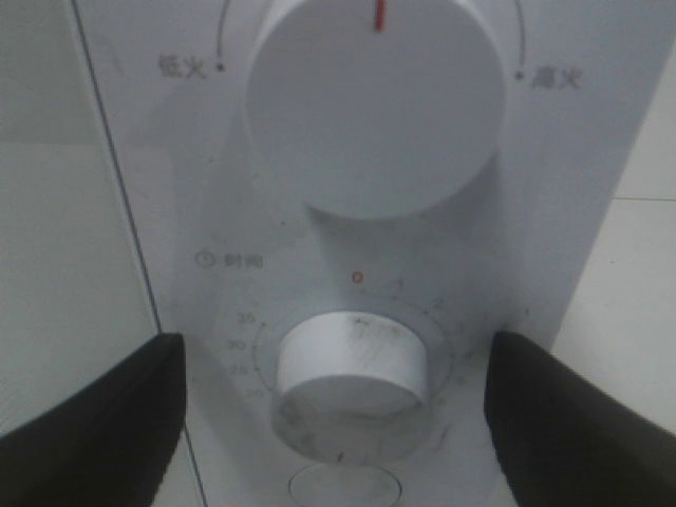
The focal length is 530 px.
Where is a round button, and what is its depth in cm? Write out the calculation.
Pixel: (374, 110)
Endpoints: (244, 109), (504, 109)
Apparent size = 504 - 244 = 260 px
Actual size ≈ 3.6 cm
Depth = focal length · actual size / apparent size = 530 · 3.6 / 260 = 7.3 cm
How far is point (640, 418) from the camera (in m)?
0.084
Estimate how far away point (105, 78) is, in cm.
9.0
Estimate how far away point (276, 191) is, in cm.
10.1
